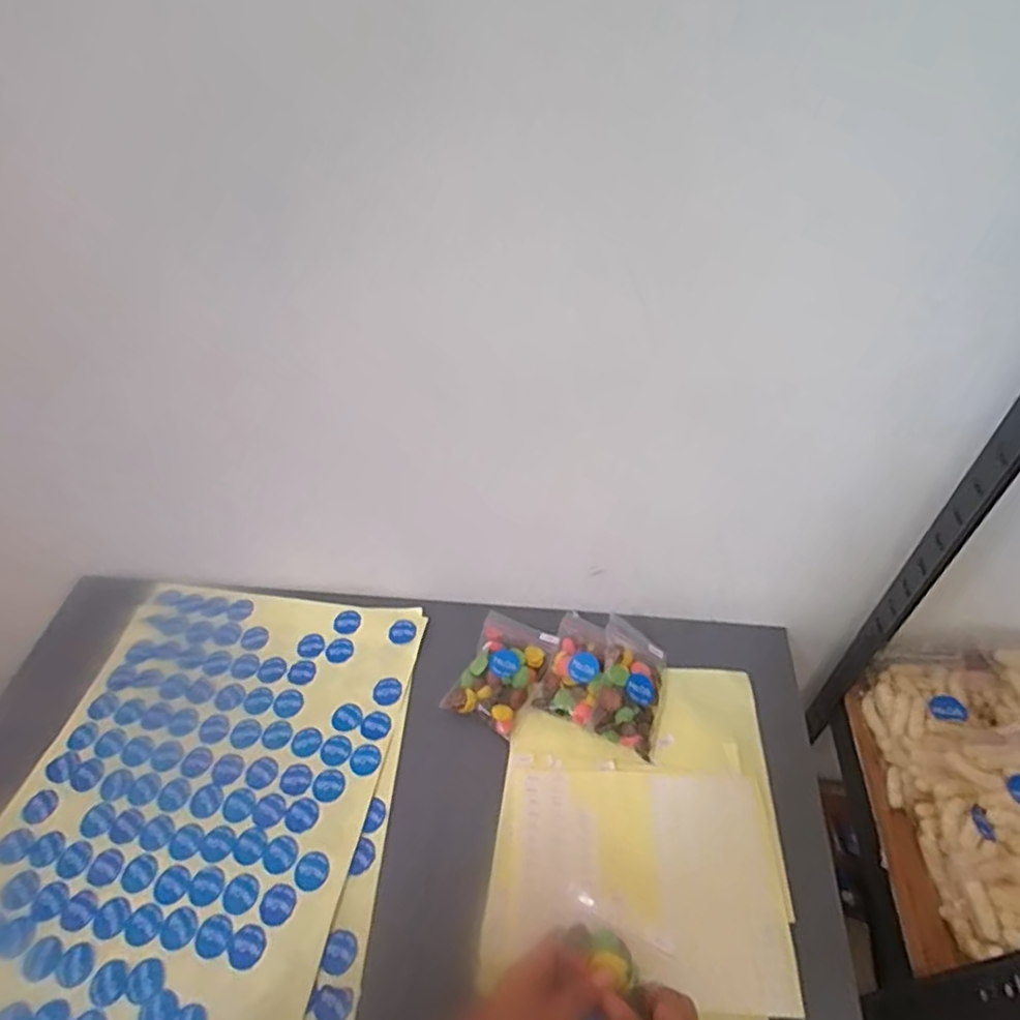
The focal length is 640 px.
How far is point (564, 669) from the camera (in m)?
0.597
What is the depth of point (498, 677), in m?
0.607
